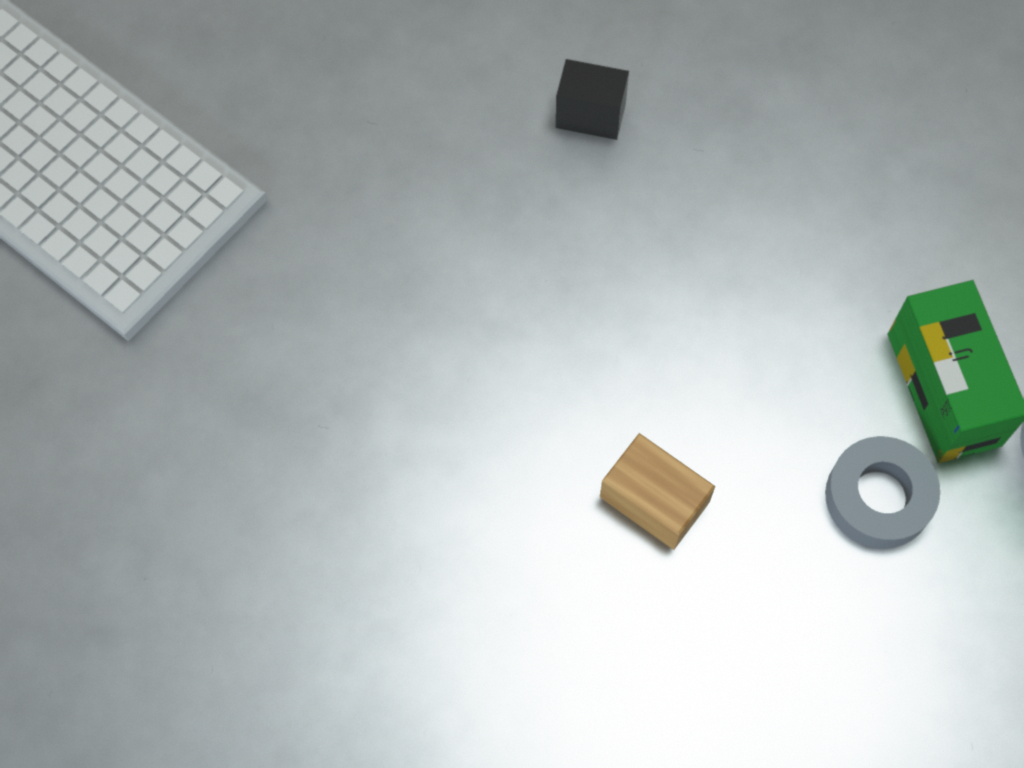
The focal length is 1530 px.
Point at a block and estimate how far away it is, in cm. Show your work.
Position in the image: (591, 99)
Opposite edges: (557, 92), (625, 105)
Apparent size = sqrt((625 - 557)^2 + (105 - 92)^2) = 69 px
True size ≈ 4.4 cm
Distance from the camera = focal length * true size / apparent size = 1530 * 4.4 / 69 = 97.6 cm
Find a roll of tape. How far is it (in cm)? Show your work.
Position in the image: (898, 467)
Opposite edges: (839, 456), (924, 527)
Apparent size = sqrt((924 - 839)^2 + (527 - 456)^2) = 111 px
True size ≈ 6.4 cm
Distance from the camera = focal length * true size / apparent size = 1530 * 6.4 / 111 = 88.2 cm
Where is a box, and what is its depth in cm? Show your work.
Position in the image: (956, 371)
Opposite edges: (926, 291), (987, 449)
Apparent size = sqrt((987 - 926)^2 + (449 - 291)^2) = 169 px
True size ≈ 10.2 cm
Distance from the camera = focal length * true size / apparent size = 1530 * 10.2 / 169 = 92.3 cm
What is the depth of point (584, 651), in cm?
88.8
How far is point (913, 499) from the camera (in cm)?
90.0
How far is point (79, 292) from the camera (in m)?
0.963
